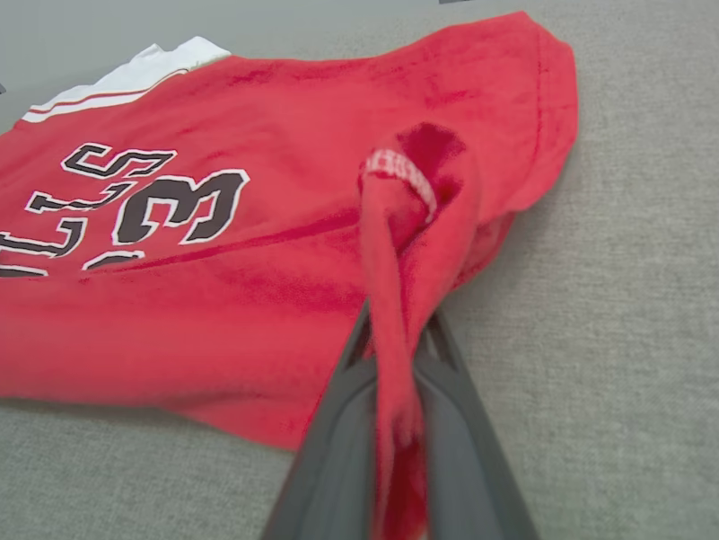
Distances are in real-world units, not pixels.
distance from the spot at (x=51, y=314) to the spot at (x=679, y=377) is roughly 220 millimeters
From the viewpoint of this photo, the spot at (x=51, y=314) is 182 millimeters away.
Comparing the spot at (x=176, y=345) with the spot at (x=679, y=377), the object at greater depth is the spot at (x=176, y=345).
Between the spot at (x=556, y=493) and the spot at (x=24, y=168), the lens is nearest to the spot at (x=556, y=493).
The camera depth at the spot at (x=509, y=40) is 213 millimeters.
